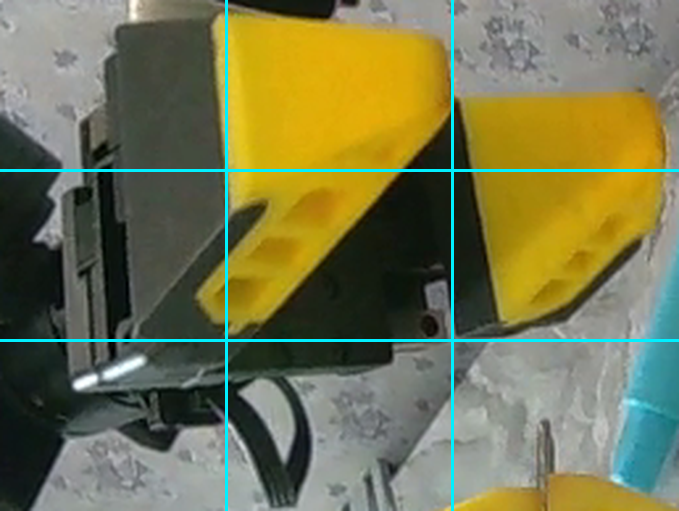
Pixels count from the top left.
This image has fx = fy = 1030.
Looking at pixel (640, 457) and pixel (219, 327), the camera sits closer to pixel (219, 327).
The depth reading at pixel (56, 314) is 0.288 metres.
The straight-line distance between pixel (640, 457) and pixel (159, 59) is 0.339 metres.
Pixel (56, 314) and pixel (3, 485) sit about 0.058 metres from each other.
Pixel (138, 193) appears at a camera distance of 0.193 metres.
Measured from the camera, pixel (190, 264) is 0.179 metres away.
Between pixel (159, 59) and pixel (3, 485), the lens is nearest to pixel (159, 59).
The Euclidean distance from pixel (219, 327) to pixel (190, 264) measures 0.022 metres.
